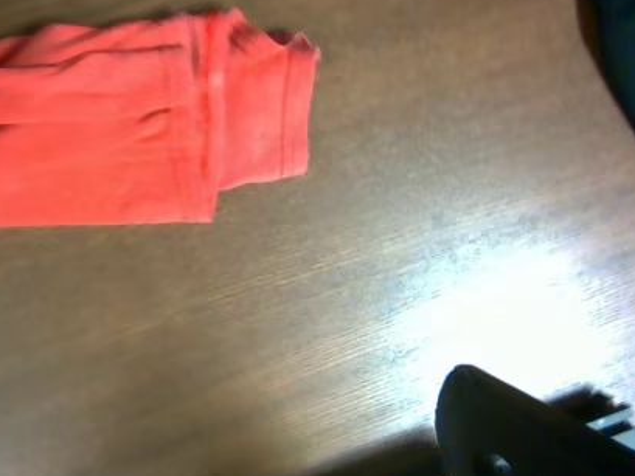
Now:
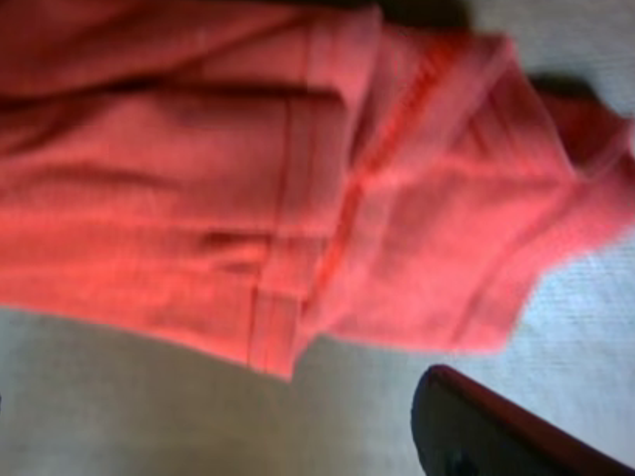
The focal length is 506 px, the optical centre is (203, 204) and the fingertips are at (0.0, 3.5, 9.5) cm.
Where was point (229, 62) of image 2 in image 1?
[133, 41]
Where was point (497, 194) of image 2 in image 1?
[261, 72]
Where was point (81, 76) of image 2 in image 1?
[71, 53]
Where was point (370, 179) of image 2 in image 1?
[207, 82]
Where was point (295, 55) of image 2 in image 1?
[159, 33]
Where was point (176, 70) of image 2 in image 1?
[111, 47]
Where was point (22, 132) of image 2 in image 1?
[51, 69]
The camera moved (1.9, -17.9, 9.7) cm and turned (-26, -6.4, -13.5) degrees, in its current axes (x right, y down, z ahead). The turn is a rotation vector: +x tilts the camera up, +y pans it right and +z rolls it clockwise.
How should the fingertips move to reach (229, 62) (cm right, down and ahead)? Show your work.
Same point in image 1: (133, 41)
Lens distortion: small
Corrected for the turn = (133, 41) rotated by (26, 6.4, 13.5) degrees = (263, -288)
Shift in y = -288 − 62 = -350 px
Pixels from centre = -288 − 204 = -492 px
Depth = (focal length × move down − pixels from centre × move ahead) ÷ shift = (506 × (-17.9) − (-492) × 9.7) ÷ (-350) = (-9057.4 − (-4772.4)) ÷ (-350) = -4285 ÷ (-350) = 12.2 cm
Right of the camera = (x − centre x) × depth ÷ focal length = (229 − 203) × 12.2 ÷ 506 = 0.6 cm
Down from the camera = (y − centre y) × depth ÷ focal length = (62 − 204) × 12.2 ÷ 506 = -3.4 cm
From the fingertips = (right, down, depth) − fingertips = (0.6, -3.4, 12.2) − (0.0, 3.5, 9.5) = (0.6, -6.9, 2.7) cm
If I closed now, would that point be between the fingertips? no
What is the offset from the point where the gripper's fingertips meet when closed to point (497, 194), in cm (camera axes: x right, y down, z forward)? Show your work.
Same point in image 1: (261, 72)
Lens distortion: small
Corrected for the turn = (261, 72) rotated by (26, 6.4, 13.5) degrees = (414, -203)
Shift in y = -203 − 194 = -397 px
Pixels from centre = -203 − 204 = -407 px
Depth = (focal length × move down − pixels from centre × move ahead) ÷ shift = (506 × (-17.9) − (-407) × 9.7) ÷ (-397) = (-9057.4 − (-3947.9)) ÷ (-397) = -5109.5 ÷ (-397) = 12.9 cm
Right of the camera = (x − centre x) × depth ÷ focal length = (497 − 203) × 12.9 ÷ 506 = 7.5 cm
Down from the camera = (y − centre y) × depth ÷ focal length = (194 − 204) × 12.9 ÷ 506 = -0.3 cm
From the fingertips = (right, down, depth) − fingertips = (7.5, -0.3, 12.9) − (0.0, 3.5, 9.5) = (7.5, -3.8, 3.4) cm
If I closed now, would that point be between the fingertips? no
